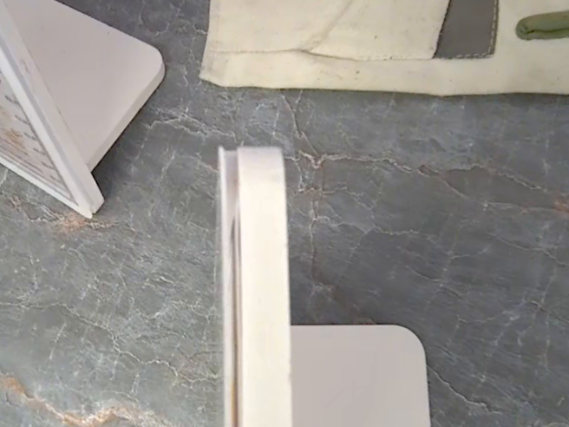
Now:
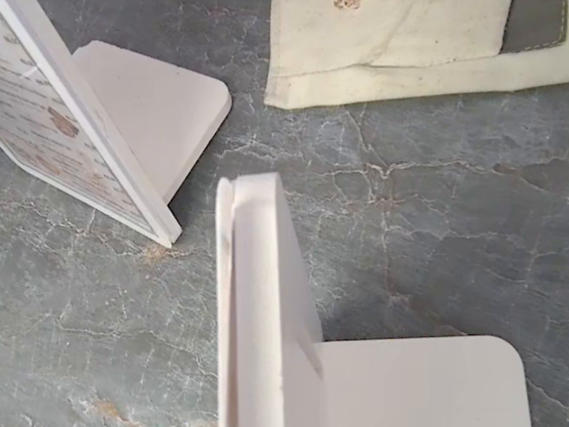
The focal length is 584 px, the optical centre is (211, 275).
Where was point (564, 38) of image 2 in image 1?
[492, 51]
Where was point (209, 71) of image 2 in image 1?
[142, 35]
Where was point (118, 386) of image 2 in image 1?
[24, 361]
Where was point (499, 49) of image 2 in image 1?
[433, 53]
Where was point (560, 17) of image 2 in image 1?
[491, 30]
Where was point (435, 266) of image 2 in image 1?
[358, 259]
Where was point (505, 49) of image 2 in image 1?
[438, 53]
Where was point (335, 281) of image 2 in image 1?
hidden
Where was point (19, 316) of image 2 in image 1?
out of view
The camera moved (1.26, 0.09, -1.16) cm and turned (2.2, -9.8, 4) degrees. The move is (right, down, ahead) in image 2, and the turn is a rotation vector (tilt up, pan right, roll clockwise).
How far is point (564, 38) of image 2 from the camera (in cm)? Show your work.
Same point in image 1: (492, 51)
Lens distortion: small, but non-square pixels can throw off triangulation
Depth by eye ≈ 28.6 cm
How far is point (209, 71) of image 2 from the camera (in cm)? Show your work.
Same point in image 1: (142, 35)
Lens distortion: small, but non-square pixels can throw off triangulation
Depth by eye ≈ 38.9 cm
